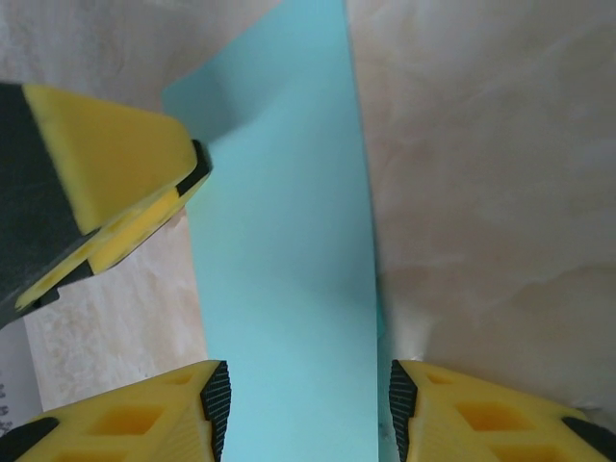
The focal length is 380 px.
The estimated depth of point x=403, y=343 from the camera is 10.0cm.
Straight-line distance, the sheet at pixel x=289, y=241 to point x=403, y=343: 4.8cm.
The camera sees the sheet at pixel x=289, y=241 at a depth of 12.4cm.
The z-distance from the camera to point x=191, y=212 is 16.4cm.
In this image, point x=363, y=120 is behind point x=499, y=27 by roughly 2.5cm.
The distance of point x=499, y=27 from point x=191, y=212 is about 13.0cm.
The camera is separated from point x=17, y=201 by 8.2cm.
